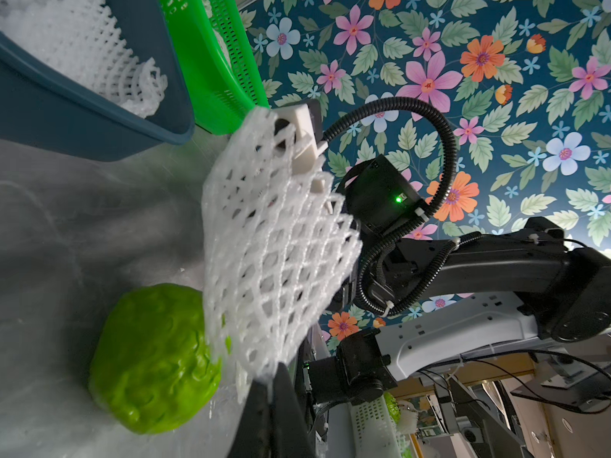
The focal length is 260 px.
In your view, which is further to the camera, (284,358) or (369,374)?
(369,374)

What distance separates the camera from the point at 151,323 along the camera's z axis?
11.7 centimetres

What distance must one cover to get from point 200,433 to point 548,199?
2.802 feet

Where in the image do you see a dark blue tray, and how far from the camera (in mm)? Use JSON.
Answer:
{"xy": [52, 131], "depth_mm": 113}

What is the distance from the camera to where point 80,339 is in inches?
4.85

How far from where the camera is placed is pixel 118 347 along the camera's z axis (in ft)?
0.369

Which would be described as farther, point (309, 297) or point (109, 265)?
point (109, 265)

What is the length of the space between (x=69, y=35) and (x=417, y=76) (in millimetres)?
689

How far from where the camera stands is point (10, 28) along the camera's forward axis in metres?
0.111

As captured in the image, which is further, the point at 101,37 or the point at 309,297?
the point at 101,37

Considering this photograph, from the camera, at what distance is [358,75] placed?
65.4 cm

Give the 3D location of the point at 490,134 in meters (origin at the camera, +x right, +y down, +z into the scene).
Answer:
(0.433, -0.210, 0.667)

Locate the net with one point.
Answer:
(271, 253)

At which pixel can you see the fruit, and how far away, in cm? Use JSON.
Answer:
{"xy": [155, 356], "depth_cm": 11.2}

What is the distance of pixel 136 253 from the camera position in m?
0.179

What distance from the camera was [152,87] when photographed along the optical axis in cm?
18.2

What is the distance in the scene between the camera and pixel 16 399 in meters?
0.092

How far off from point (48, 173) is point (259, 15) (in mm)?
697

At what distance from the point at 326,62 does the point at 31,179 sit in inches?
26.50

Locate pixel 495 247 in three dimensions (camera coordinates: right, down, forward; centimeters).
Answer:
(20.9, 1.9, 31.2)
